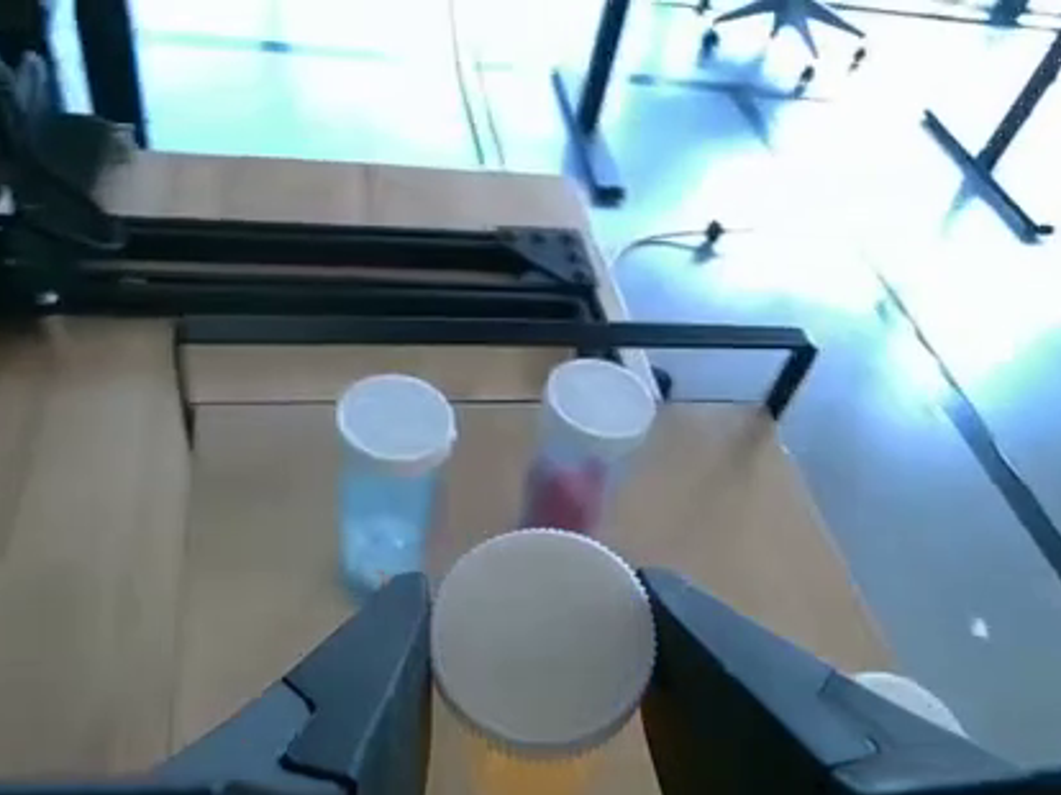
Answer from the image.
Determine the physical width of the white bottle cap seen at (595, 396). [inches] 1.0
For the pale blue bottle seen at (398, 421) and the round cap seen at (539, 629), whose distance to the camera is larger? pale blue bottle
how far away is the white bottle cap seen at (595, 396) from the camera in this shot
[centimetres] 19.7
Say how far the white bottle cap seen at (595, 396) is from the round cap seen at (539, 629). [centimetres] 11.2
